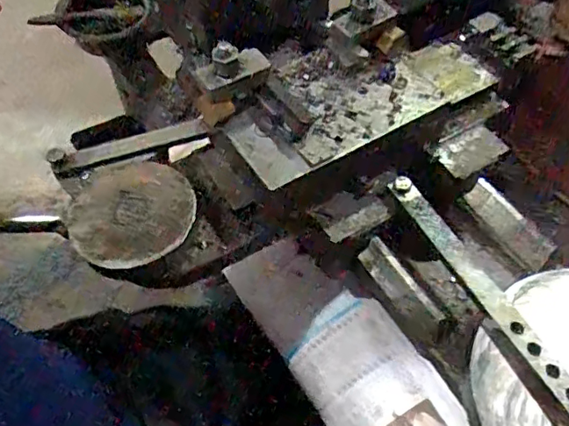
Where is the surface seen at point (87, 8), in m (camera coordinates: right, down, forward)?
(-0.285, -0.297, 0.796)

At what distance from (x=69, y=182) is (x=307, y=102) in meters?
0.208

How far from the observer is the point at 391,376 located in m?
0.495

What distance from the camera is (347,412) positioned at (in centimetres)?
50.1

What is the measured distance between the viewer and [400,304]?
450 mm

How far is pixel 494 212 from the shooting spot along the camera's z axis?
478mm

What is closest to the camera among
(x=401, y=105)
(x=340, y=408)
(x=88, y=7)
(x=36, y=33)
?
(x=401, y=105)

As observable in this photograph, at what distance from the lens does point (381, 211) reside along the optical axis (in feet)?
1.481

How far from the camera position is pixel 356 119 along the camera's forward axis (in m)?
0.453

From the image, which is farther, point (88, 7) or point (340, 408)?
point (88, 7)

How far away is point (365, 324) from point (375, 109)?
20.2 cm

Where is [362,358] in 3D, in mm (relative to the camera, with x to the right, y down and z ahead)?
(72, 135, 510)

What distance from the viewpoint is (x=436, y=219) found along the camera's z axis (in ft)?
1.464

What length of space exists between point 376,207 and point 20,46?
5.295 feet

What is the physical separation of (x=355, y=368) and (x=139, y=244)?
0.230 meters

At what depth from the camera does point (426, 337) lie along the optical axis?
1.438 feet

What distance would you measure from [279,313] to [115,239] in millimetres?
196

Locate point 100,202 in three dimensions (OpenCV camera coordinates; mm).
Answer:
(-149, -9, 447)

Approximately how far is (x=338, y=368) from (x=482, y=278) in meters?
0.169

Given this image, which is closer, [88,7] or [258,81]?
[258,81]

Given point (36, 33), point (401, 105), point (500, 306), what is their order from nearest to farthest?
point (500, 306) → point (401, 105) → point (36, 33)

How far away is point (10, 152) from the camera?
179.6 cm

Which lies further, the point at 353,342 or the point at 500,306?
the point at 353,342
